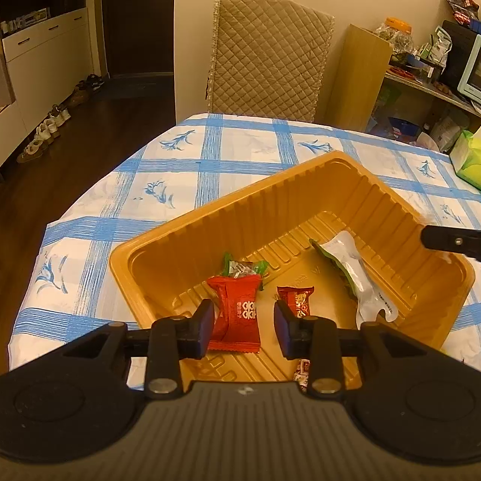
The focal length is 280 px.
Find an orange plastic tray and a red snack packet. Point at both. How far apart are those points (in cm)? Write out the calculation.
Orange plastic tray: pixel (236, 202), depth ≈ 23.7 cm
Red snack packet: pixel (238, 315), depth ≈ 21.2 cm
Gap across the image ≈ 9.0 cm
Depth gap = 23.7 - 21.2 = 2.5 cm
Distance = √(gap across the image² + depth gap²) = √(9.0² + 2.5²) = 9.3 cm
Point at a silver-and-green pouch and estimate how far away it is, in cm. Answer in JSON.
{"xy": [355, 277], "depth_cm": 24.6}
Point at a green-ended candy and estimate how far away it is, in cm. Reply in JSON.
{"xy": [242, 267], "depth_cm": 25.2}
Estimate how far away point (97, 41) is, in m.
1.954
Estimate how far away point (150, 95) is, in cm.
209.3
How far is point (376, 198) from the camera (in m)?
0.279
